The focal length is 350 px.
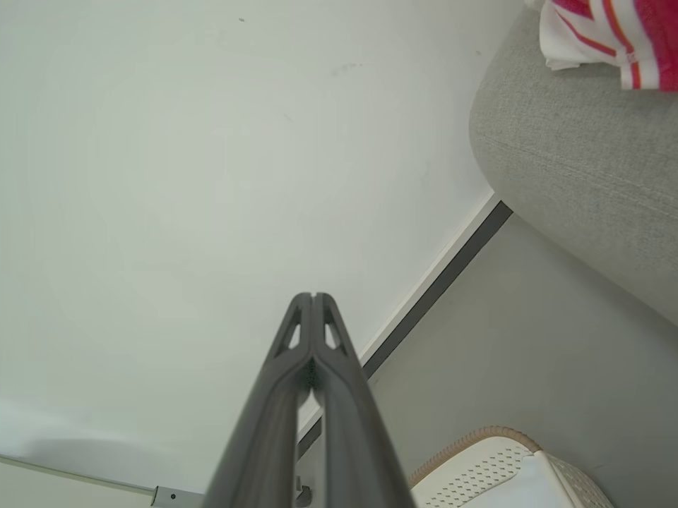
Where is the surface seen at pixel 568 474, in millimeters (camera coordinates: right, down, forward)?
(240, 230, 346)

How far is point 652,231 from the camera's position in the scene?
0.651ft

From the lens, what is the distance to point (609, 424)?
420mm

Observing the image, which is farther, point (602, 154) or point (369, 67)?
point (369, 67)

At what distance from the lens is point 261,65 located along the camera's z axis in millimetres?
531

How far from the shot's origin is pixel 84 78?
49.6 centimetres

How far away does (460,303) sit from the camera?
29.03 inches

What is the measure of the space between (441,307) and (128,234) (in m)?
0.658

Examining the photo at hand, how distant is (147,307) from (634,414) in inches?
32.02

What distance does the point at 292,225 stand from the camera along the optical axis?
0.657 meters

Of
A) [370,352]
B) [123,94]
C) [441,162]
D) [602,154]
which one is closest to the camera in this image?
[602,154]

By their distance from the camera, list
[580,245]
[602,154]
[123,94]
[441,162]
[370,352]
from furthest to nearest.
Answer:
1. [370,352]
2. [441,162]
3. [123,94]
4. [580,245]
5. [602,154]

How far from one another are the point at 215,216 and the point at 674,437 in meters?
0.705

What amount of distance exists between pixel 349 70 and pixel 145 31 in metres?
0.298

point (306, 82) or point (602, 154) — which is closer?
point (602, 154)

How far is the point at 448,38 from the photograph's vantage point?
0.556 m

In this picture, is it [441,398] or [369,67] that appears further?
[441,398]

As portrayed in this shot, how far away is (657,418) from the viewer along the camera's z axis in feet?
1.255

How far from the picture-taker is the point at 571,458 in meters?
0.438

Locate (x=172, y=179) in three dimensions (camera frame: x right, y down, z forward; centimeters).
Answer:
(-28.7, -12.8, 58.4)

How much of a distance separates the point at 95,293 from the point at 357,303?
544mm

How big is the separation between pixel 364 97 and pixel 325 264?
0.312 metres

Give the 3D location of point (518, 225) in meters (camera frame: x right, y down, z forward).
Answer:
(0.345, -0.054, 0.691)
